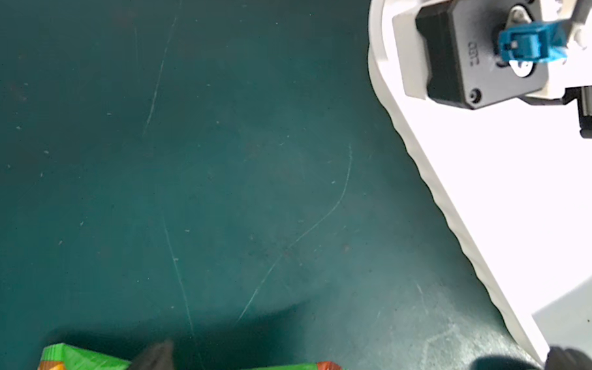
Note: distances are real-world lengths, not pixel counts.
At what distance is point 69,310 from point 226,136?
0.109 m

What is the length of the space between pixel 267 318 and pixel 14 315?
120 mm

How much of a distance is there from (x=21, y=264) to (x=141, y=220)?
0.057 m

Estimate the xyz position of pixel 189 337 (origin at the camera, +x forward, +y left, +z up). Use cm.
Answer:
(24.8, 5.2, -7.1)

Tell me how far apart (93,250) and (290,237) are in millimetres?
99

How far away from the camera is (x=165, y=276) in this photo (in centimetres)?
24.8

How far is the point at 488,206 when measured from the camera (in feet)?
0.819

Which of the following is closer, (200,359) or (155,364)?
(155,364)

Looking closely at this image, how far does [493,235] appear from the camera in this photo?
0.249 m

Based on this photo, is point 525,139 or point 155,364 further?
point 525,139

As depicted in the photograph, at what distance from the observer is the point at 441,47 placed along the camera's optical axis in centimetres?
14.9

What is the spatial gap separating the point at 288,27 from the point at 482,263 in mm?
160

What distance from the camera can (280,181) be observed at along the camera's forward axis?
251 millimetres

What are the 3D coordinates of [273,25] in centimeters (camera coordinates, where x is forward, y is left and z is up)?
(25.2, 1.2, 8.8)

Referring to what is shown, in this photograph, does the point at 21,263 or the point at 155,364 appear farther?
the point at 21,263

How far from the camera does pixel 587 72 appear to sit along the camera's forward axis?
0.143 m

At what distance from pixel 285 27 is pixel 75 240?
151 mm

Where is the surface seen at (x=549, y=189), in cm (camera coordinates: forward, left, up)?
(25.1, -15.6, -0.3)

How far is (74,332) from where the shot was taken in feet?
0.810

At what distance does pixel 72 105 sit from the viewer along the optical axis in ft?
0.816

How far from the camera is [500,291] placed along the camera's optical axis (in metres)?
0.190
